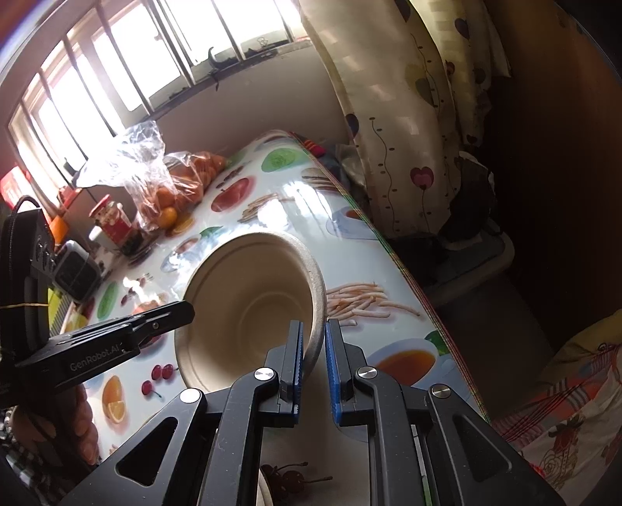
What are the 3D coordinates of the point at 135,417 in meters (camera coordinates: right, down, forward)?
(-0.201, 0.175, 0.176)

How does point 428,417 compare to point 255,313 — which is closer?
point 428,417

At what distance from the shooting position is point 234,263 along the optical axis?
19.1 cm

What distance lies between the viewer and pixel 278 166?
368mm

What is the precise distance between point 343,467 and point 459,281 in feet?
1.73

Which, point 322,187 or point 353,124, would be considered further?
point 353,124

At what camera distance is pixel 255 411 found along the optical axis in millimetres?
62

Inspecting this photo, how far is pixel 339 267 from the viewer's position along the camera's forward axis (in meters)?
0.21

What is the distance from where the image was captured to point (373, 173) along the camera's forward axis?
388 millimetres

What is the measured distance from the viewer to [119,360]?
0.09 m

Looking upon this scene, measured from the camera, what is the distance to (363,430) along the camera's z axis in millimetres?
124

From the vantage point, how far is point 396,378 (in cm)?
13.8

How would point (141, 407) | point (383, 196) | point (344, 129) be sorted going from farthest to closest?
point (344, 129) → point (383, 196) → point (141, 407)

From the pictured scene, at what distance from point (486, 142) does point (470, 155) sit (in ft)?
0.33

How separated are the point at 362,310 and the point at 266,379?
11.5 centimetres

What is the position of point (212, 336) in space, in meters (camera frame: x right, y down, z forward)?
(-0.078, 0.058, 0.175)

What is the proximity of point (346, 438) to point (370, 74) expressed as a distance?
1.438 feet

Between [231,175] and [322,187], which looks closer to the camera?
[322,187]

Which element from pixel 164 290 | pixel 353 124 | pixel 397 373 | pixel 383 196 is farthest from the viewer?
pixel 383 196

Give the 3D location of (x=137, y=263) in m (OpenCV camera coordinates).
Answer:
(-0.332, -0.003, 0.374)

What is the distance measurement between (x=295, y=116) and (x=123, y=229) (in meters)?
0.50

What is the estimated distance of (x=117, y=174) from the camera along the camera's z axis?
14.33 inches

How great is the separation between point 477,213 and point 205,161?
24.16 inches
